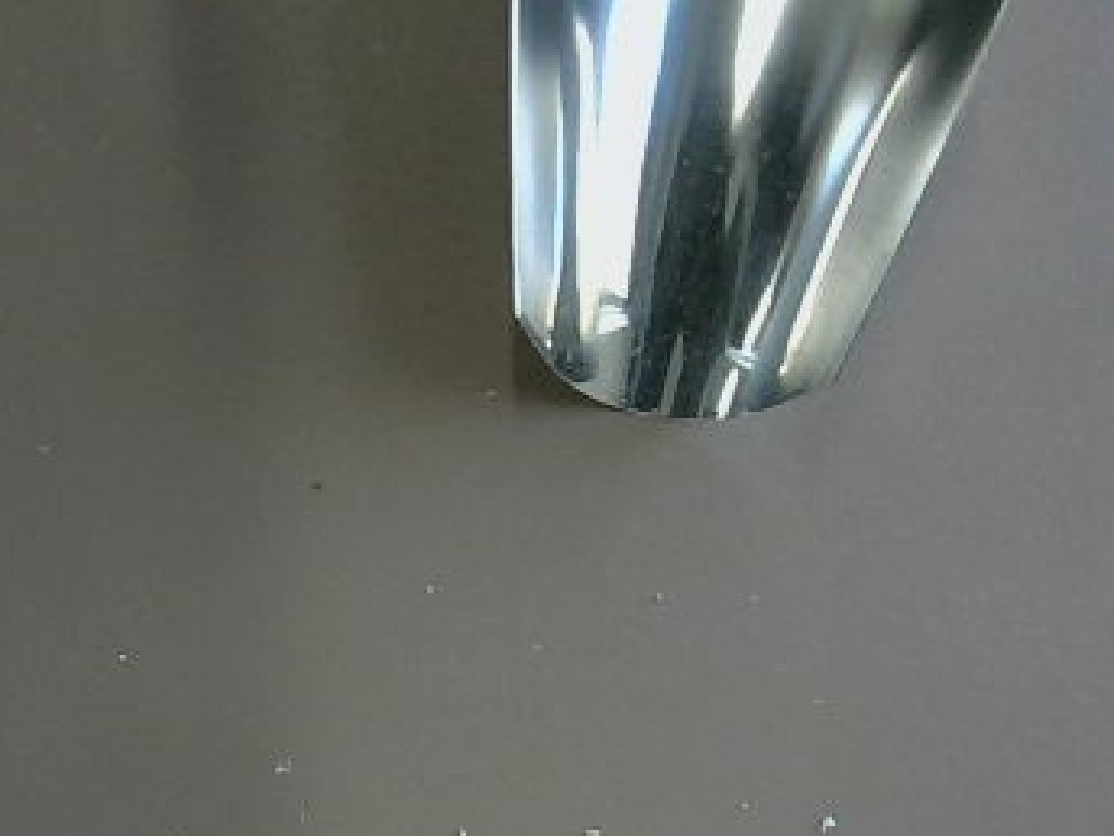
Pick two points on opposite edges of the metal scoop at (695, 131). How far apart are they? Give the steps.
Real size ≈ 9.1 cm
Endpoints: (513, 131), (953, 131)
Apparent size = 953 - 513 = 440 px
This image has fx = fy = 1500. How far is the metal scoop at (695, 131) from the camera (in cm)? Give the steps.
Depth = focal length * real size / apparent size = 1500 * 9.1 / 440 = 31.0 cm
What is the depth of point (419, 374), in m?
0.329
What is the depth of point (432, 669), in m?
0.333
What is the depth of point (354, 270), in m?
0.327
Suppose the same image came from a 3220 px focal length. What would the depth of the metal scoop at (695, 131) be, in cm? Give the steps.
Depth = focal length * real size / apparent size = 3220 * 9.1 / 440 = 66.6 cm
